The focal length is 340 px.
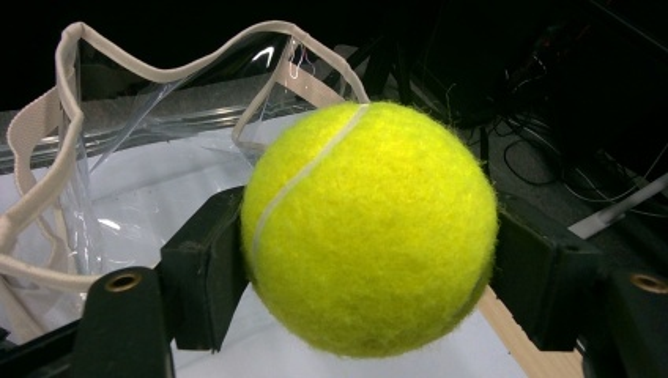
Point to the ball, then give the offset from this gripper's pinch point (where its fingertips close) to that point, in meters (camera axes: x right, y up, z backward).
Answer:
(371, 229), offset (-0.002, -0.001, 0.046)

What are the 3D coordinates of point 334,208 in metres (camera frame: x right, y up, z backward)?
(0.000, -0.004, -0.067)

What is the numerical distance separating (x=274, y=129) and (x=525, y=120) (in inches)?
64.79

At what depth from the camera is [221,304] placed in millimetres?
73

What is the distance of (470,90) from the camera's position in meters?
1.522

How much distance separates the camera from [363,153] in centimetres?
7.0

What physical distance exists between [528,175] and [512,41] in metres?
0.573

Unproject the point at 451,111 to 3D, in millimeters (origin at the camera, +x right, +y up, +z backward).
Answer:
(566, 371, -1640)

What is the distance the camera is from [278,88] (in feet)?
1.288

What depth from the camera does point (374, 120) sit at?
0.246ft

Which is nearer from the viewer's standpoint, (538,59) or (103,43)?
(103,43)

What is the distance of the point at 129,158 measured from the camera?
40.6 centimetres

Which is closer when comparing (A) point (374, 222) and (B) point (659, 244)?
(A) point (374, 222)

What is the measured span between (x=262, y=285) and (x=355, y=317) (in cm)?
2.3

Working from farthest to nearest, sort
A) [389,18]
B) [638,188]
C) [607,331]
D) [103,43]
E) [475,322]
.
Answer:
[638,188] > [389,18] > [475,322] > [103,43] > [607,331]

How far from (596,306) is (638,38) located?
3.331 ft

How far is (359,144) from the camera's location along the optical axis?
0.071 metres

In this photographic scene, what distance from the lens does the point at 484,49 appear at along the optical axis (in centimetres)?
137.8
